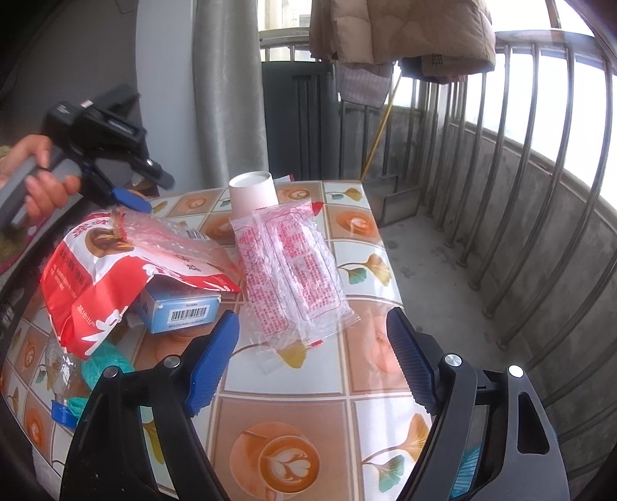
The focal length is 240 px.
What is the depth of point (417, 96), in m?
1.126
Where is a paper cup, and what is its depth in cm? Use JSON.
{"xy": [253, 192], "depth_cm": 24.2}
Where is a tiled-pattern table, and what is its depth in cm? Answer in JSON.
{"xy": [289, 443], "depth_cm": 12.8}
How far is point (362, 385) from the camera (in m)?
0.166
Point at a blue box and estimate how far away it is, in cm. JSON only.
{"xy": [181, 308], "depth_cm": 16.6}
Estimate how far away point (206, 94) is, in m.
0.626
